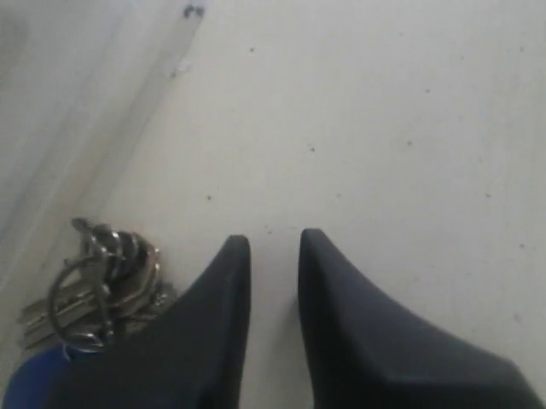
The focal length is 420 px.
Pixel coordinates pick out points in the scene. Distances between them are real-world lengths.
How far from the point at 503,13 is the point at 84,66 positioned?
0.521 ft

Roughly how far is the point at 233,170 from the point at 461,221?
0.247 feet

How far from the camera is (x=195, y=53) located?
165 millimetres

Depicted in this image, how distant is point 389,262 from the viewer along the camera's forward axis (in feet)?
0.42

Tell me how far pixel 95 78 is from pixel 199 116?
49 millimetres

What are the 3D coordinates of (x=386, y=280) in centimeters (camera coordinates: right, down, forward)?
(3.5, 2.9, 12.8)

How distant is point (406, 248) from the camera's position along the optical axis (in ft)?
0.42

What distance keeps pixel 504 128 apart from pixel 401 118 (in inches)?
1.23

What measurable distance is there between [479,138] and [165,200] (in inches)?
4.20

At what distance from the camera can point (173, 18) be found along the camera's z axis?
17.1 cm

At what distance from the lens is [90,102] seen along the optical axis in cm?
16.8

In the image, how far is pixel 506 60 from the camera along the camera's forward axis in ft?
0.46

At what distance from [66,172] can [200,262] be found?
0.213ft

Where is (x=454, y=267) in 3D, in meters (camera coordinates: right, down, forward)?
(0.054, 0.024, 0.125)

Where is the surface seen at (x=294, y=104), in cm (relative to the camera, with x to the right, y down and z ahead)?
(0.8, -2.9, 15.1)

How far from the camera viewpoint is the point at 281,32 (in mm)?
160

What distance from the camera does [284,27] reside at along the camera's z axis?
16.1 centimetres

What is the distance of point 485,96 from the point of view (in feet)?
0.45
